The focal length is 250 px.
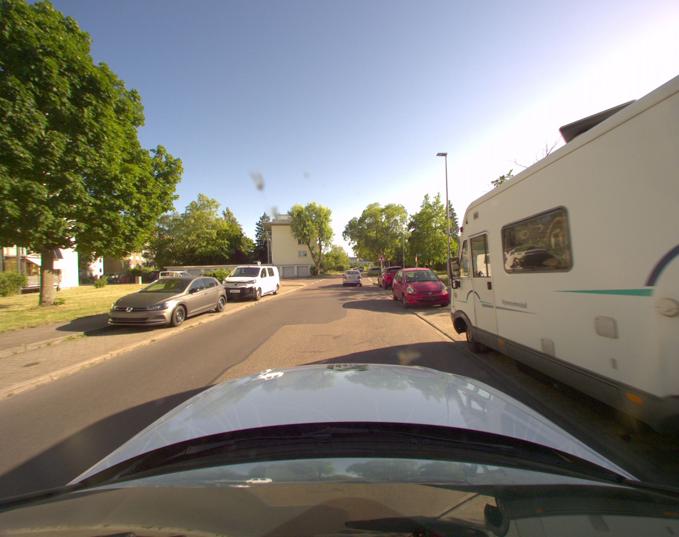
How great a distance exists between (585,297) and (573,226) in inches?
24.7

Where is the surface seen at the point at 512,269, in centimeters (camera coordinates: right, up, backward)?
(223, -4, -337)

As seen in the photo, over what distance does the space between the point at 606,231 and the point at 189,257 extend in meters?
66.3

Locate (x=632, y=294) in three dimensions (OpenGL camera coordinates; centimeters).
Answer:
(209, -19, -184)

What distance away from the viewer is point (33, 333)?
650 cm

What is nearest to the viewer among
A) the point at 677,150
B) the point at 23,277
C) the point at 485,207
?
the point at 677,150

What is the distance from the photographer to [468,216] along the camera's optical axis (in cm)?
421

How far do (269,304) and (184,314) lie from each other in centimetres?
452

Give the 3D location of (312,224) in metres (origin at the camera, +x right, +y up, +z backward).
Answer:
(-6.50, 8.56, -51.76)

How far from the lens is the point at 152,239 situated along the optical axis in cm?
1402

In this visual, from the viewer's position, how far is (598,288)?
2.09 m

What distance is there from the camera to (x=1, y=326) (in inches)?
278

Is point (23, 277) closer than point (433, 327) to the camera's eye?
No

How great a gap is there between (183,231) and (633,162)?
72.1 m

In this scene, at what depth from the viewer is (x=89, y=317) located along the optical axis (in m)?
8.41

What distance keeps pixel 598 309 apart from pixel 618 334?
0.72ft

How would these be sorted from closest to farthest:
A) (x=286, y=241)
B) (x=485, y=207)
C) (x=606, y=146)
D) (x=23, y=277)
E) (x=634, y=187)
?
(x=634, y=187) < (x=606, y=146) < (x=485, y=207) < (x=23, y=277) < (x=286, y=241)

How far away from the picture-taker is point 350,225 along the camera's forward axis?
45770 mm

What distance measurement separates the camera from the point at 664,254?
1.64m

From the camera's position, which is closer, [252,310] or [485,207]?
[485,207]

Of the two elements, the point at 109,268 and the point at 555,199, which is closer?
the point at 555,199

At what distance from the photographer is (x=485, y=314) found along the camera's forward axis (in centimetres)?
387

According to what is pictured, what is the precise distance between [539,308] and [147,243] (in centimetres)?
1702
